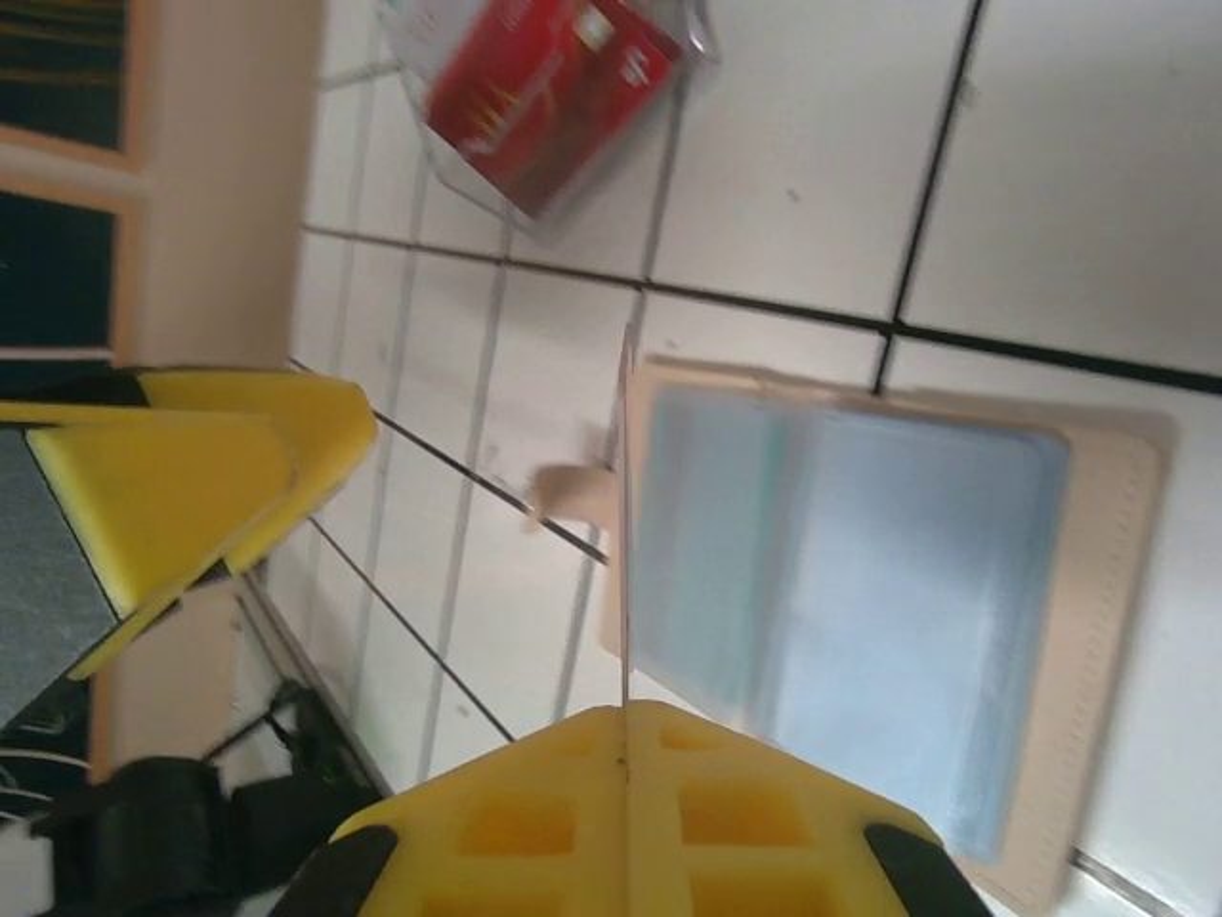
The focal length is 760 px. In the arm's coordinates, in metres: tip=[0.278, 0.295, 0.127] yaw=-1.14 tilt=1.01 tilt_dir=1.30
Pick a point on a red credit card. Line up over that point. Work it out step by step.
Red credit card: pixel (548, 77)
Spot straight below the gripper: (1018, 654)
Offset right in the picture ≈ -0.123 m
Offset up in the picture ≈ 0.184 m
Picture right, in the arm's axes = (cos(yaw), sin(yaw)) = (cos(-1.14), sin(-1.14)) = (0.418, -0.909)
Picture up, in the arm's axes = (-sin(yaw), cos(yaw)) = (0.909, 0.418)
Move = offset right · picture right + offset up · picture up = -0.123 · (0.418, -0.909) + 0.184 · (0.909, 0.418) = (0.116, 0.189) m
Target = tip + move = (0.278, 0.295) + (0.116, 0.189) = (0.394, 0.484) m
Distance to move = √(0.116² + 0.189²) = 0.222 m
Lined up before the move (within 0.02 m)? 0.222 ≥ 0.02, so no
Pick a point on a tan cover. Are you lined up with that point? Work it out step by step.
Tan cover: pixel (1114, 482)
Spot straight below the gripper: (1018, 654)
Offset right in the picture ≈ 0.021 m
Offset up in the picture ≈ 0.036 m
Picture right, in the arm's axes = (cos(yaw), sin(yaw)) = (cos(-1.14), sin(-1.14)) = (0.418, -0.909)
Picture up, in the arm's axes = (-sin(yaw), cos(yaw)) = (0.909, 0.418)
Move = offset right · picture right + offset up · picture up = 0.021 · (0.418, -0.909) + 0.036 · (0.909, 0.418) = (0.042, -0.004) m
Target = tip + move = (0.278, 0.295) + (0.042, -0.004) = (0.320, 0.291) m
Distance to move = √(0.042² + (-0.004)²) = 0.042 m
Lined up (within 0.02 m)? 0.042 ≥ 0.02, so no
